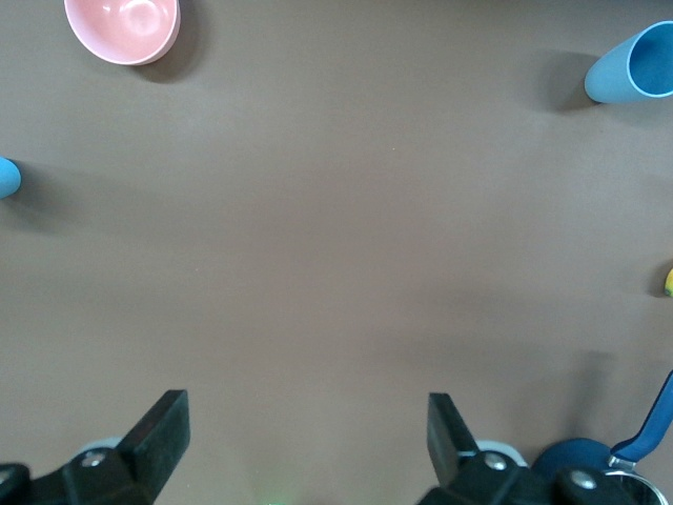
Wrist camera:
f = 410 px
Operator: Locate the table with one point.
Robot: column 305, row 431
